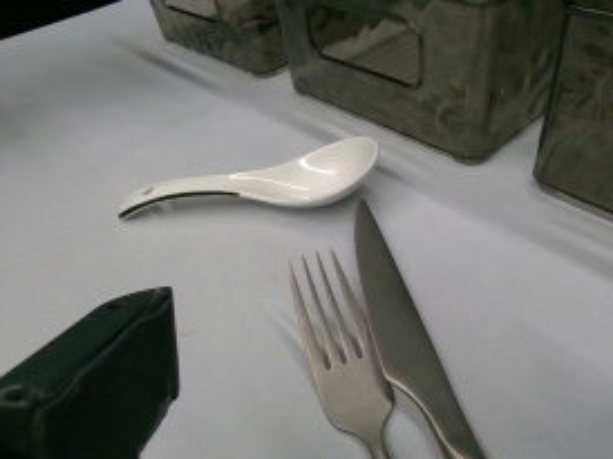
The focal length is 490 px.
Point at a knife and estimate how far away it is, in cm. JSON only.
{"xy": [410, 363], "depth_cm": 16.3}
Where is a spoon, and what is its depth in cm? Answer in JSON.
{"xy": [309, 182], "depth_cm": 22.6}
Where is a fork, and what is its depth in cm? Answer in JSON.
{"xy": [354, 392], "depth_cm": 15.9}
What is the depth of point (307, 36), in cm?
27.5
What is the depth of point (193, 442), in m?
0.16
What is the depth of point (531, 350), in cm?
16.5
